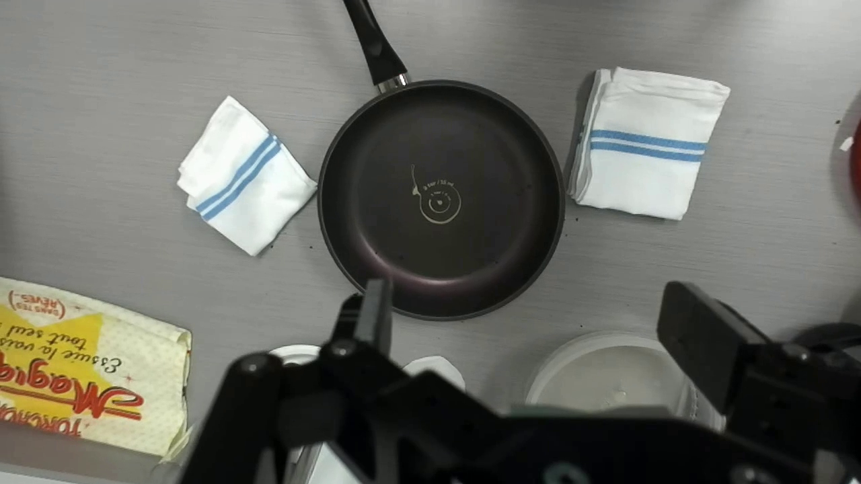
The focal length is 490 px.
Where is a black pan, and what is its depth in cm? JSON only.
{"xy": [440, 202], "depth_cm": 66.6}
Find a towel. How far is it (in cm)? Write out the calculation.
Position in the image: (653, 111)
Opposite edges: (635, 214), (662, 73)
Span in pixels = sqrt((662 - 635)^2 + (214 - 73)^2) = 144 px
Physical span ≈ 17.1 cm
Distance from the camera = focal length * physical span / span in pixels = 490 * 17.1 / 144 = 58.2 cm
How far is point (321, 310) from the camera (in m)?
0.742
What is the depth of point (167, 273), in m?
0.753
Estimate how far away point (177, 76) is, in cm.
66.3
